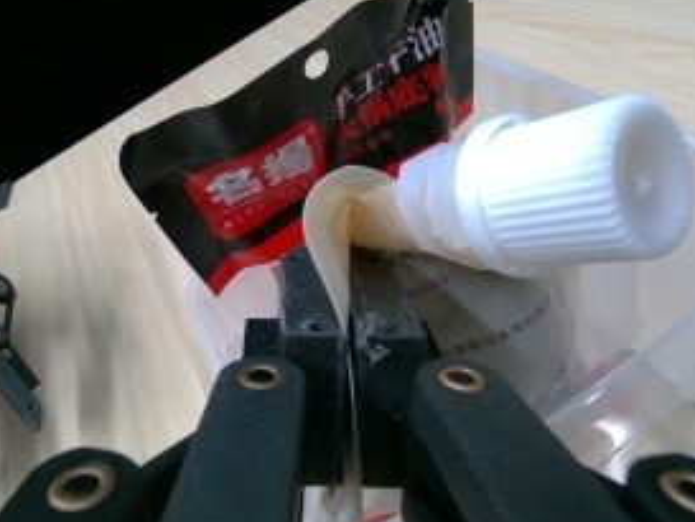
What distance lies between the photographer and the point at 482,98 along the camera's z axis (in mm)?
215

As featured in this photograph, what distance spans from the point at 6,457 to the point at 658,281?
0.30 metres

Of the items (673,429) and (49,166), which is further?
(49,166)

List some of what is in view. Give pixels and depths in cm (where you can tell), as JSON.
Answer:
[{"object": "dark snack packet", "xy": [296, 159], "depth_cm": 16.3}, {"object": "clear dividers", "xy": [652, 362]}, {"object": "cream spouted pouch", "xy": [487, 306], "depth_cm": 11.1}]

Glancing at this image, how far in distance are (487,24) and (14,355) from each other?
1.201 feet

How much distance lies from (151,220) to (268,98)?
0.25 meters

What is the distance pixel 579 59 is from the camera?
343mm

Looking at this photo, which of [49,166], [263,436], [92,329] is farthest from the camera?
[49,166]

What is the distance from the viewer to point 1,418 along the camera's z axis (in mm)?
286

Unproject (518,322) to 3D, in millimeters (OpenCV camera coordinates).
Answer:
(32, 12, 112)

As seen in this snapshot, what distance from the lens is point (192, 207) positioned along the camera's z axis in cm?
15.6

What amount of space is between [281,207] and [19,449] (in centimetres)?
21.0

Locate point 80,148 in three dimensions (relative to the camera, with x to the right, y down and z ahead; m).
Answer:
(-0.245, -0.103, 0.479)

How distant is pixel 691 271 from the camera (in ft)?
0.57

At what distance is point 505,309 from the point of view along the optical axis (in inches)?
4.38

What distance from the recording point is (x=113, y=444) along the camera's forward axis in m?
0.25

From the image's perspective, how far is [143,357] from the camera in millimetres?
285

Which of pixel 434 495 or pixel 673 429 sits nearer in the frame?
pixel 434 495
